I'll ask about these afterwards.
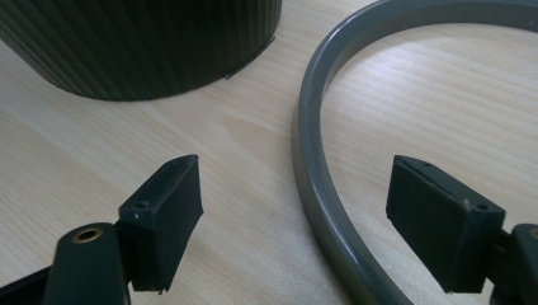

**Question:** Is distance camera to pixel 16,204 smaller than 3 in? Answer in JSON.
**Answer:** {"value": false}

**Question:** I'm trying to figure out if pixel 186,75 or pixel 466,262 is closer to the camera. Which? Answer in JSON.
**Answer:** {"value": "pixel 466,262"}

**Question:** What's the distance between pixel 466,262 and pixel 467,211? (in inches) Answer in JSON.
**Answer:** {"value_in": 0.5}

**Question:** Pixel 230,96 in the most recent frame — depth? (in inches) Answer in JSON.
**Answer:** {"value_in": 6.8}

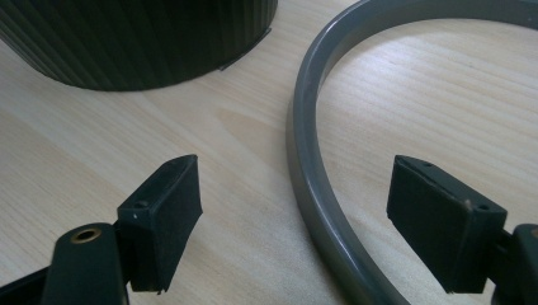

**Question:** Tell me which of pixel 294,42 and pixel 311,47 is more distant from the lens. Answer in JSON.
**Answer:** {"value": "pixel 294,42"}

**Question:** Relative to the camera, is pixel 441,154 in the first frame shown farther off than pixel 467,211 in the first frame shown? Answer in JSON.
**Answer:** {"value": true}

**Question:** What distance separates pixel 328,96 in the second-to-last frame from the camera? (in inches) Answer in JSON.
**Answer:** {"value_in": 6.7}

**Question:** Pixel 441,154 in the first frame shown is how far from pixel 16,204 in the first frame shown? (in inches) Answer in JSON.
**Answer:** {"value_in": 8.7}

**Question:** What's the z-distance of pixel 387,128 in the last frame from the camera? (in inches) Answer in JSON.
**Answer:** {"value_in": 6.0}

